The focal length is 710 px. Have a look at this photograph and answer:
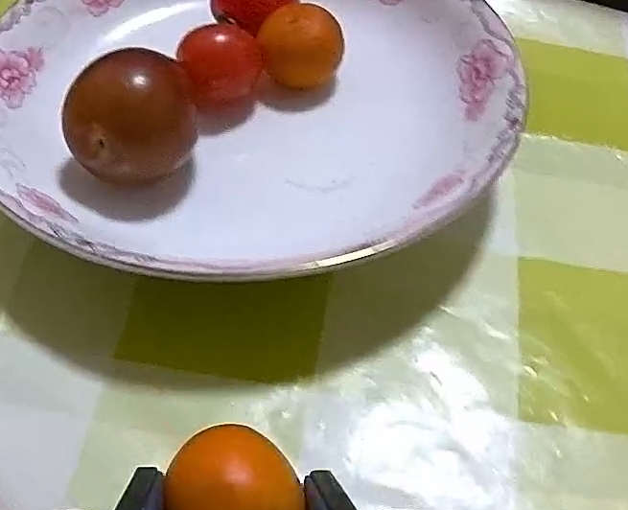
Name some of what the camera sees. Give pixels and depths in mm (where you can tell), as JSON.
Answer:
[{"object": "white floral plate", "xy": [382, 216]}, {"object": "small orange fruit", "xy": [301, 44], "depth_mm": 232}, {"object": "dark plum", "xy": [129, 113], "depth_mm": 194}]

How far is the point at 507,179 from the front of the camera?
235 millimetres

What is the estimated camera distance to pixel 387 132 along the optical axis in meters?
0.235

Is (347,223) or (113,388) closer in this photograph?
(113,388)

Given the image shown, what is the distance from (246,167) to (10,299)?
8.5 centimetres

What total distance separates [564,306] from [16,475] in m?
0.163

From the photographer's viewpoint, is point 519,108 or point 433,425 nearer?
point 433,425

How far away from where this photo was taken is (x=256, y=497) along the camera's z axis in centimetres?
13.3

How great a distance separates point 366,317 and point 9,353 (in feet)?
0.339

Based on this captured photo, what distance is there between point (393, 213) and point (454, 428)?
0.064 metres

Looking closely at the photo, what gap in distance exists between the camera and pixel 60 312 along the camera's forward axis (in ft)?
0.648

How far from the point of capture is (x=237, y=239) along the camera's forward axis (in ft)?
0.681

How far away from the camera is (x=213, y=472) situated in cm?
13.4

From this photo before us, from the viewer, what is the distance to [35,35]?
24.1 centimetres

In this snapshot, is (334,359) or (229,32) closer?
(334,359)

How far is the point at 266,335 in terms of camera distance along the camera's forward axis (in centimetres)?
19.7

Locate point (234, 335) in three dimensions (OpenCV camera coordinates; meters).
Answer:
(-0.022, 0.022, 0.196)

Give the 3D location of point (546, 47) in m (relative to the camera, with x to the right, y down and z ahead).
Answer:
(0.098, -0.087, 0.277)
